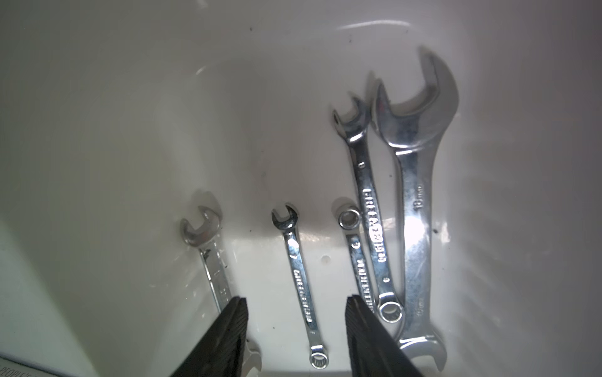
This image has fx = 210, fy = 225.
Q: Distance of the small wrench seen at (x=300, y=277) relative to pixel (x=199, y=72)?
A: 0.116 metres
Q: Need the closer of pixel (x=242, y=96) and the small wrench seen at (x=300, y=277) to the camera.
A: pixel (x=242, y=96)
Q: How far back from the lens is pixel (x=469, y=366)?
A: 0.121 metres
Q: Estimate the depth separation of pixel (x=453, y=333) relative to pixel (x=199, y=72).
A: 0.028 metres
Q: What distance separates pixel (x=212, y=16) from the camera?
A: 0.092 metres
Q: Depth reading at pixel (x=240, y=354)?
A: 0.086 metres
Q: what is distance of pixel (x=450, y=125) to the camera
A: 0.093 metres
Q: How far do you reckon pixel (x=242, y=96) is from pixel (x=240, y=354)?
A: 0.105 metres
